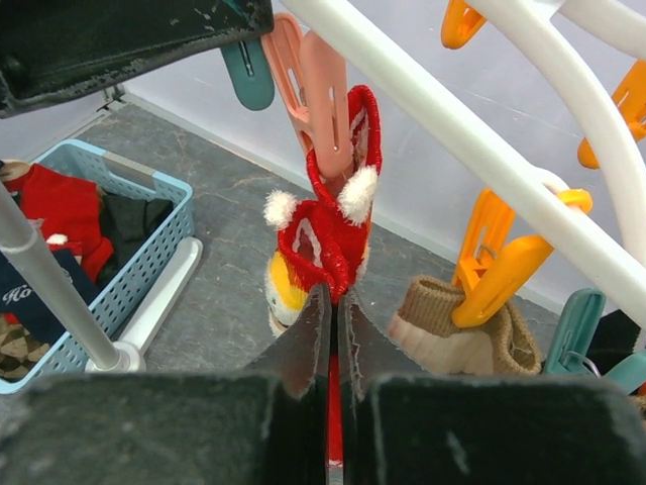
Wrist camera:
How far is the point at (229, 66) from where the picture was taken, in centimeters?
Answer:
14.8 centimeters
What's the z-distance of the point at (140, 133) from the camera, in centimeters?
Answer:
74.2 centimeters
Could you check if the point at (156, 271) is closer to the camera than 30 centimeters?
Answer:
nope
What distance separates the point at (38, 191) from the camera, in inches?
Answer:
20.9 inches
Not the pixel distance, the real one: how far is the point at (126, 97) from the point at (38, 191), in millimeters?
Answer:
342 millimeters
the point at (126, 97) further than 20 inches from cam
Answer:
yep
